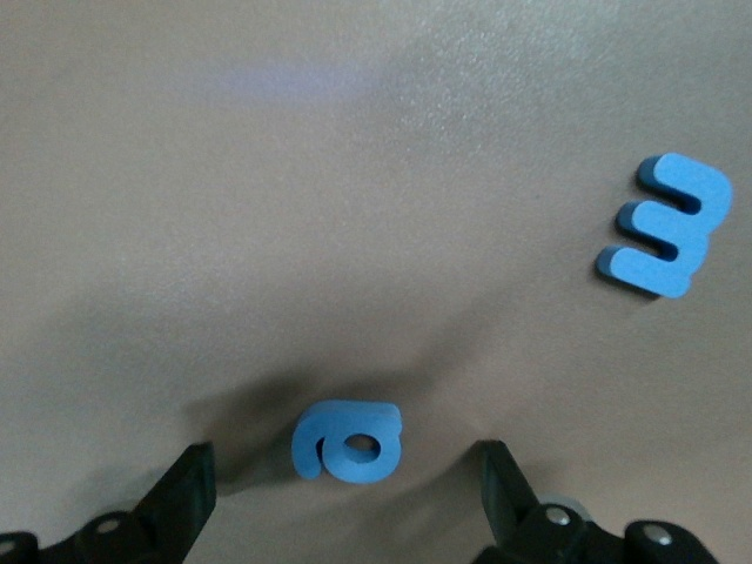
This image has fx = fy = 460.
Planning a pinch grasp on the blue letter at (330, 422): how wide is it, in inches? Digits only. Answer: 1.2
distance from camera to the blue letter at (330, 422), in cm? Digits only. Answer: 13.3
